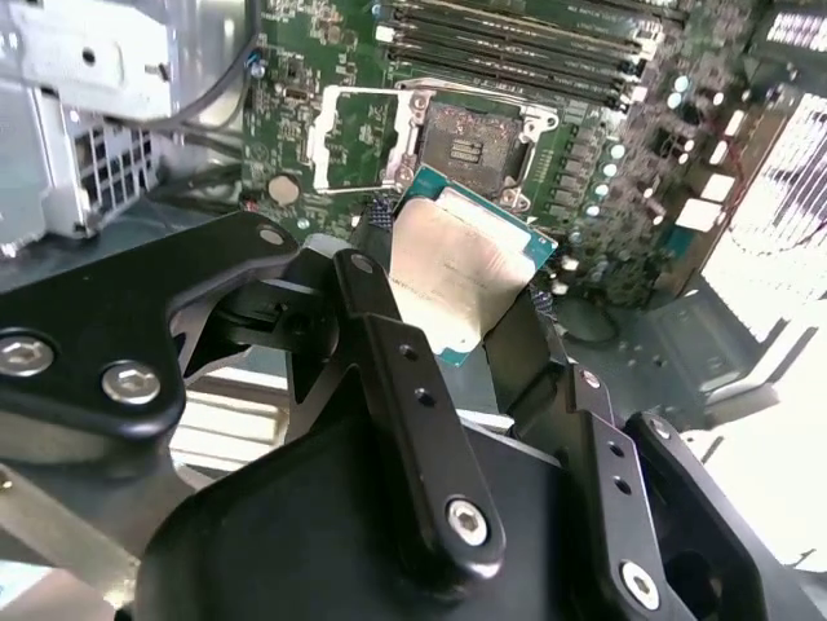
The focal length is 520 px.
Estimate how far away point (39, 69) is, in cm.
23.5
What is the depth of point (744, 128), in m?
0.300
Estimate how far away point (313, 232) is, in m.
0.366
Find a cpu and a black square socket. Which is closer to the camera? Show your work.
Cpu: at (456, 268), depth ≈ 14.6 cm
Black square socket: at (469, 140), depth ≈ 32.4 cm
Depths: 14.6 < 32.4
Closer: cpu
